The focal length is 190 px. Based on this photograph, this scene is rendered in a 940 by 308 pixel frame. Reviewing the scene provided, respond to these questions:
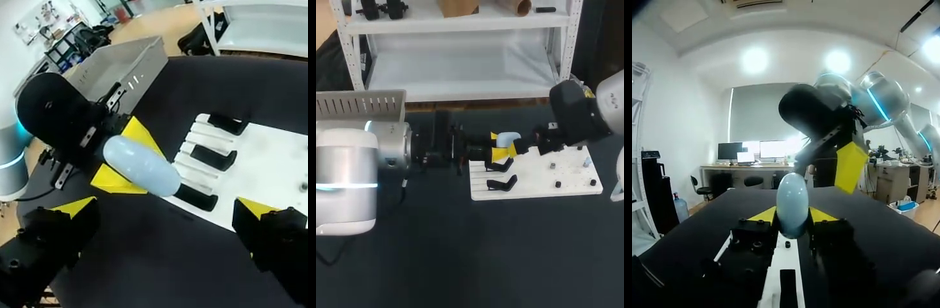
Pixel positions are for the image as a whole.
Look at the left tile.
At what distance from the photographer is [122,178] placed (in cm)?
13.8

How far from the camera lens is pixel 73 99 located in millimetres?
183

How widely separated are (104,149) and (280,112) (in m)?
0.268

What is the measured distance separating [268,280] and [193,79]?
39.3 centimetres

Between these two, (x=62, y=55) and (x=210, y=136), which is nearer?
(x=210, y=136)

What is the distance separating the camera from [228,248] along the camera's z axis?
0.663 feet

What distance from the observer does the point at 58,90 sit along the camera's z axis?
168mm

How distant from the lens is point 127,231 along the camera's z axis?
0.286 metres

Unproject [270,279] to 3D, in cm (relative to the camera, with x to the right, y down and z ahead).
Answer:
(13.2, 15.7, 15.5)

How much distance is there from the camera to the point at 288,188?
0.190m

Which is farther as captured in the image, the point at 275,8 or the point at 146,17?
the point at 146,17

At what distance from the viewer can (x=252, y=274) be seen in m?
0.170

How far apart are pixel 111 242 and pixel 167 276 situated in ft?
0.370

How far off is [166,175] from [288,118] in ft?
0.788

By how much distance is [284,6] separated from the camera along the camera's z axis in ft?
3.068

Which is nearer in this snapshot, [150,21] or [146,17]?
[150,21]

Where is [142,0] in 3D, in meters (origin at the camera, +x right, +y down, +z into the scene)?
(-0.345, -3.430, 3.174)
